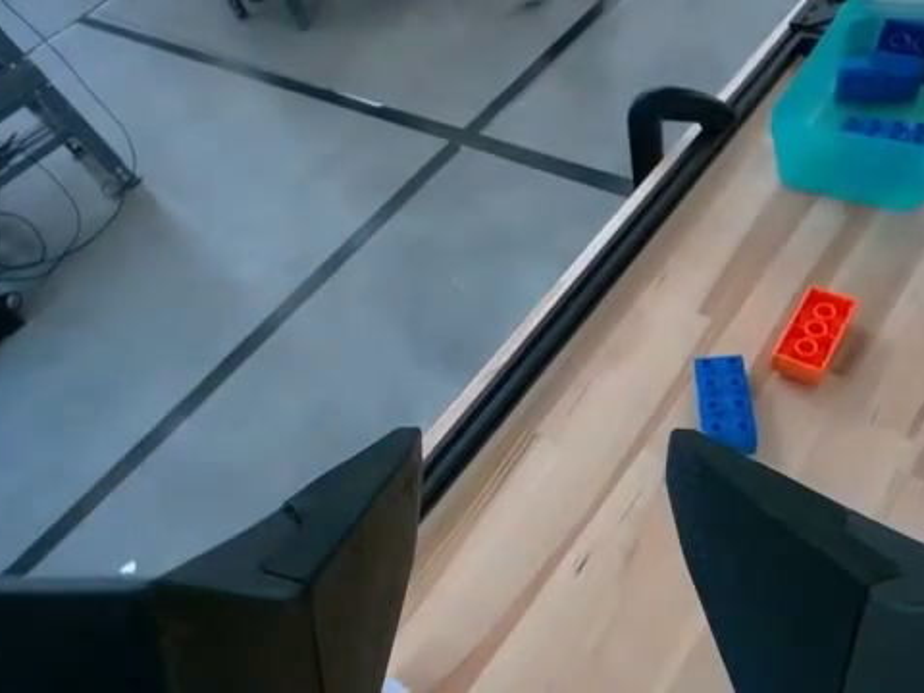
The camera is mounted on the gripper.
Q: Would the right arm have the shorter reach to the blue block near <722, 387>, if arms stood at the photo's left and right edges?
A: Yes
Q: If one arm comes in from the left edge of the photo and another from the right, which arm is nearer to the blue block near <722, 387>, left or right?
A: Right
